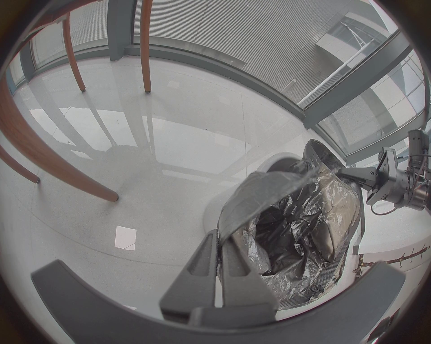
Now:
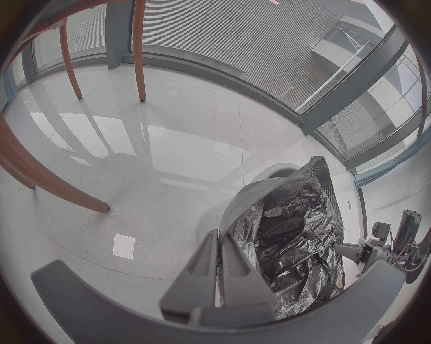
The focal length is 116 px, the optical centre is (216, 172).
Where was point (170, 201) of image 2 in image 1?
[173, 191]
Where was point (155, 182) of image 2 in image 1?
[158, 174]
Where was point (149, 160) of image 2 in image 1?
[151, 152]
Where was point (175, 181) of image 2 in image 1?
[178, 173]
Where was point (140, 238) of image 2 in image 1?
[145, 228]
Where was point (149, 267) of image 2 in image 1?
[153, 256]
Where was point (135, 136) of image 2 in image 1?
[137, 129]
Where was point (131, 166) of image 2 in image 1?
[134, 158]
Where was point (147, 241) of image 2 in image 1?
[151, 231]
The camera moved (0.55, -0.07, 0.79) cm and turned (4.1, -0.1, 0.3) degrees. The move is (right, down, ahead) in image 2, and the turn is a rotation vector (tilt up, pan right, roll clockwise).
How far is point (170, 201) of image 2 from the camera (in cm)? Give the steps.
Match in image 1: (173, 191)
Lens distortion: small
Corrected for the turn = (173, 191) rotated by (-4.1, 0.1, -0.3) degrees = (173, 200)
Parallax in x = 173 - 170 = 3 px, too small to triangulate
Depth by eye ≈ 28.8 cm
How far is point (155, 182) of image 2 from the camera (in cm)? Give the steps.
Match in image 1: (158, 174)
Lens distortion: small
Corrected for the turn = (158, 174) rotated by (-4.1, 0.1, -0.3) degrees = (158, 183)
Parallax in x = 158 - 155 = 3 px, too small to triangulate
Depth by eye ≈ 29.1 cm
